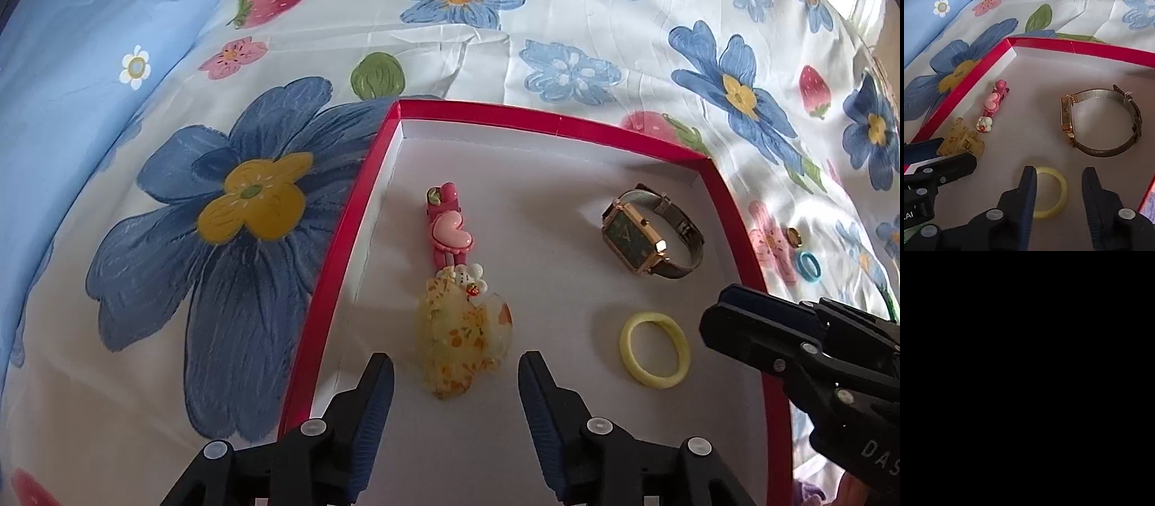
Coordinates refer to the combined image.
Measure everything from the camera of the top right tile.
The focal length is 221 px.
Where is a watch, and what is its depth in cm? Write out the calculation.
Position in the image: (1101, 121)
Opposite edges: (1062, 130), (1140, 114)
Size in pixels = √((1140 - 1062)² + (130 - 114)²) = 80 px
Actual size ≈ 5.8 cm
Depth = focal length · actual size / size in pixels = 221 · 5.8 / 80 = 16.0 cm
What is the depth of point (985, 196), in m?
0.16
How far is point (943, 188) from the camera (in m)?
0.18
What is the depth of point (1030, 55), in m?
0.25
